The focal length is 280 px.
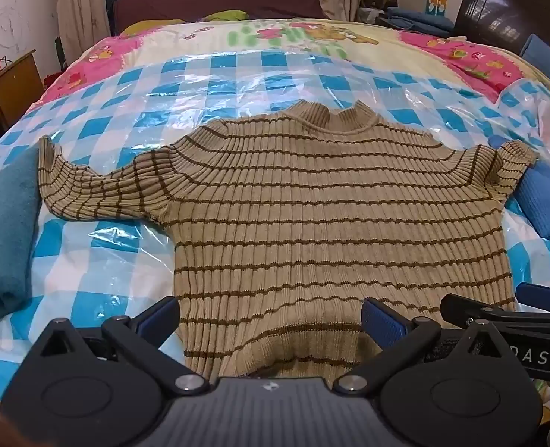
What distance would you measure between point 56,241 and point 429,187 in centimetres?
46.3

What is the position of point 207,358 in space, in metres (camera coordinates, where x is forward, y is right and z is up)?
(0.183, -0.050, -0.100)

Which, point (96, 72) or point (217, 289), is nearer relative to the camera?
point (217, 289)

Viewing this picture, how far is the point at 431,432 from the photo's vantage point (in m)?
0.04

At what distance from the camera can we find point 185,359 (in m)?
0.18

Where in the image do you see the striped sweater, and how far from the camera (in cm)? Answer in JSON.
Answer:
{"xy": [305, 214], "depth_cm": 27.9}

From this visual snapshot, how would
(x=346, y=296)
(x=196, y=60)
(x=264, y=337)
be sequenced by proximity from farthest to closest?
(x=196, y=60) > (x=346, y=296) > (x=264, y=337)

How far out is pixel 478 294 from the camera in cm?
21.0

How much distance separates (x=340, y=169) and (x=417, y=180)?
10.1cm

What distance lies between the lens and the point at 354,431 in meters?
0.04

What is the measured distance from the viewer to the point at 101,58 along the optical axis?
2.261 ft

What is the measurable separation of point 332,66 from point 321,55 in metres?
0.08

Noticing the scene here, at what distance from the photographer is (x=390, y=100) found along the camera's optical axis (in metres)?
0.46

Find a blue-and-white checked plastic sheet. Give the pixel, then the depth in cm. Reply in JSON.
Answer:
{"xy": [126, 99], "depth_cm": 44.6}

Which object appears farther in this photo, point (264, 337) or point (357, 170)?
point (357, 170)

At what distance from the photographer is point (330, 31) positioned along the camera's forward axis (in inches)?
32.95

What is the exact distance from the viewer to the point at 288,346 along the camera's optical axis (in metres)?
0.17

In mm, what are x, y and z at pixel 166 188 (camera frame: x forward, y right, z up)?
(281, -118, 38)

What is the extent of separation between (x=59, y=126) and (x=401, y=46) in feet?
3.55
